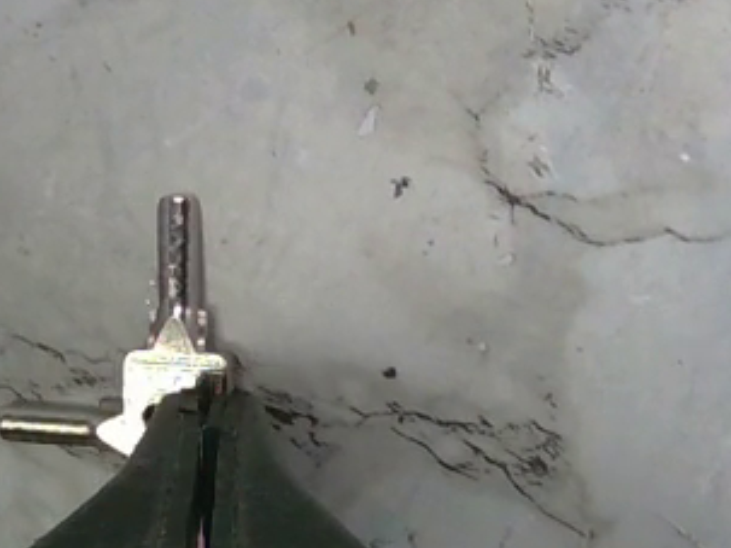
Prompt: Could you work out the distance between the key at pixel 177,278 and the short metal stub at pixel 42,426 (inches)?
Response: 1.5 inches

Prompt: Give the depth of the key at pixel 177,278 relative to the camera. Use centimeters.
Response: 15.1 centimeters

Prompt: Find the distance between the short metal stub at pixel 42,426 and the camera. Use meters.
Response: 0.161 meters

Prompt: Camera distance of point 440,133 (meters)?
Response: 0.142 meters

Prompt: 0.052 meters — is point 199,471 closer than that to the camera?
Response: No

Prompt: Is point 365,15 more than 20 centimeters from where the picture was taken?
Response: No

